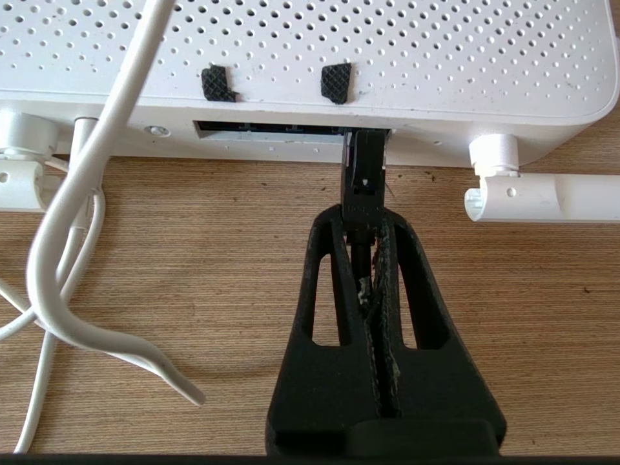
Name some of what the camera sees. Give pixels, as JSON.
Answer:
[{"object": "ethernet cable", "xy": [364, 183]}]

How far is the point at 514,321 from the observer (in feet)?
0.448

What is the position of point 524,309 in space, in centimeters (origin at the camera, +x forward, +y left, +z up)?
(13.8, -7.2, -2.6)

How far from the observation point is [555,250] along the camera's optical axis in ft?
0.470

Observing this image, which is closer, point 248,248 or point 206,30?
point 206,30

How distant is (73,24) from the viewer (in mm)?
108

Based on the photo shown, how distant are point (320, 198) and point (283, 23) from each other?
54mm

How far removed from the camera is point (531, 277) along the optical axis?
0.141m

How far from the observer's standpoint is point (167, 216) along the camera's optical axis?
0.138 m

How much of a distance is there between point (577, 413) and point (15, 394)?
0.172 m

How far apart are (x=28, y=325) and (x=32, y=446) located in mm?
35

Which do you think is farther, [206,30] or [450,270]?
[450,270]

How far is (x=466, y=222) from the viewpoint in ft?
0.473

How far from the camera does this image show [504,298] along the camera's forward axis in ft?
0.454

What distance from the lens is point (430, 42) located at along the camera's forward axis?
4.42 inches

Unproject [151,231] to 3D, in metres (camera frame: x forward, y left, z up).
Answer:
(0.136, 0.051, 0.000)

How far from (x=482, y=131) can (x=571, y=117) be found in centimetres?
2.4
